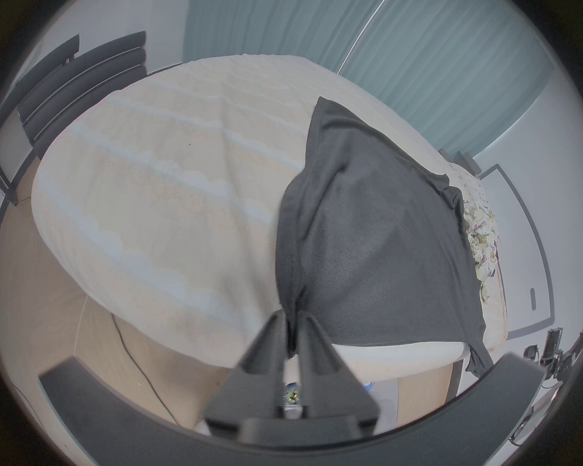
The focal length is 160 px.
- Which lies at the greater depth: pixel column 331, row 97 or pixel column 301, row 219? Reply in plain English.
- The farther one is pixel column 331, row 97.
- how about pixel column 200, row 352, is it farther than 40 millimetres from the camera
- Yes
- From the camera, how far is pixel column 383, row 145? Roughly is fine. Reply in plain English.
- 265 millimetres, roughly.
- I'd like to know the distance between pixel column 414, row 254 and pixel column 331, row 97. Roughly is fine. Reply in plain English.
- I get 443 millimetres.
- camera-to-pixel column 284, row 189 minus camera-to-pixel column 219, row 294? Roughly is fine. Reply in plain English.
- 53 millimetres more distance.
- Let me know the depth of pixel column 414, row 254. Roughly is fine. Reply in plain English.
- Looks like 168 millimetres.
